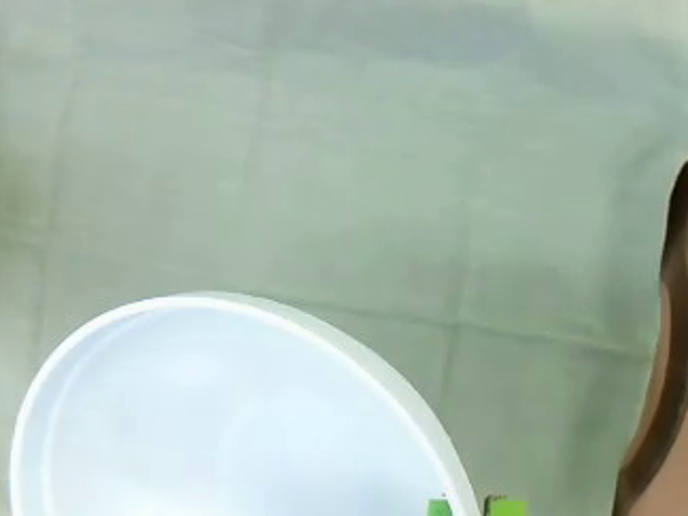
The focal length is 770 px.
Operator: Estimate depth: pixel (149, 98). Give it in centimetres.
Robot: 37.2 centimetres
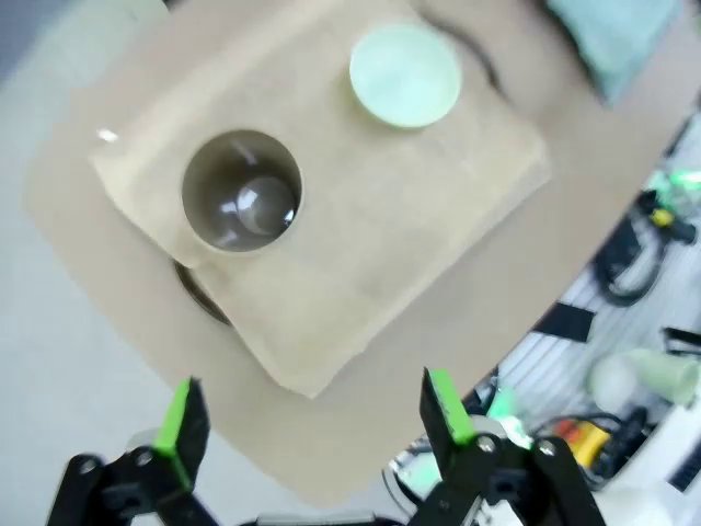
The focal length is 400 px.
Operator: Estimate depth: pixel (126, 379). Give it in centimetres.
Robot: 100.1 centimetres
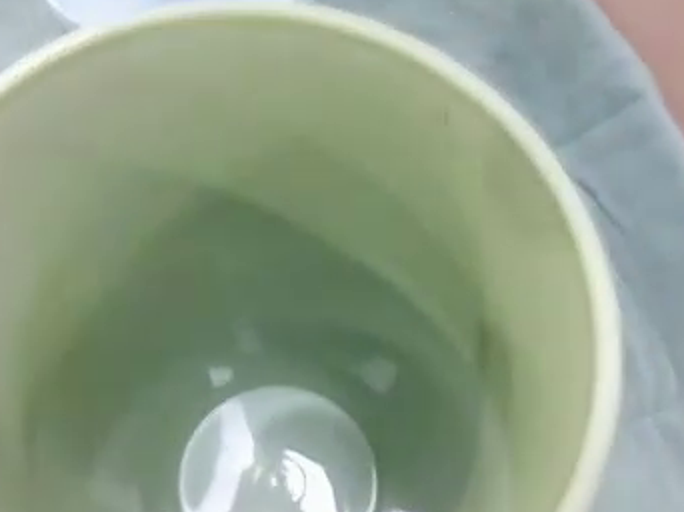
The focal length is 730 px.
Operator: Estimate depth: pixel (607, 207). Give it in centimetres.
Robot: 25.7 centimetres
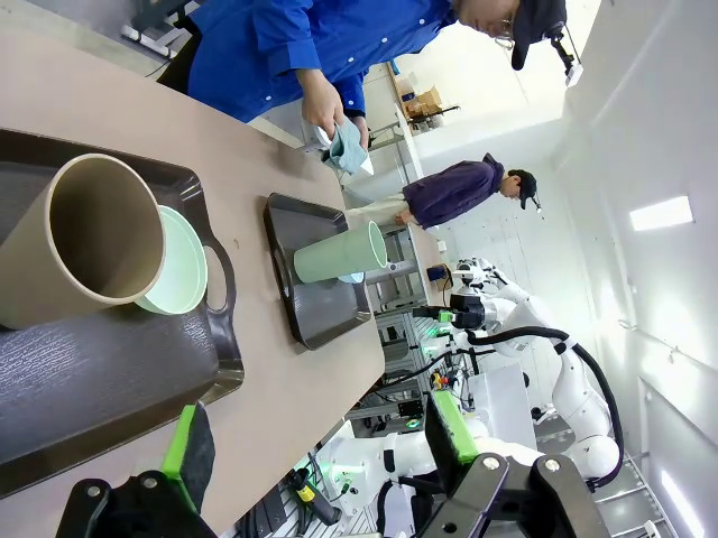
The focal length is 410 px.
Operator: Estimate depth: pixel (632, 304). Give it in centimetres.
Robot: 316.4 centimetres
